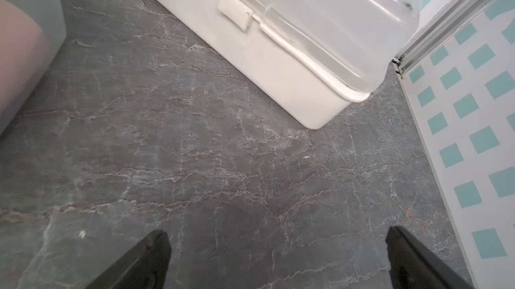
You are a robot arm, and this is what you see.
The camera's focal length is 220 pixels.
Question: how should the end effector move to reach the handle located at (235,10), relative to itself
Report lengths in metres.
Answer: left by 0.037m; up by 0.080m; forward by 0.152m

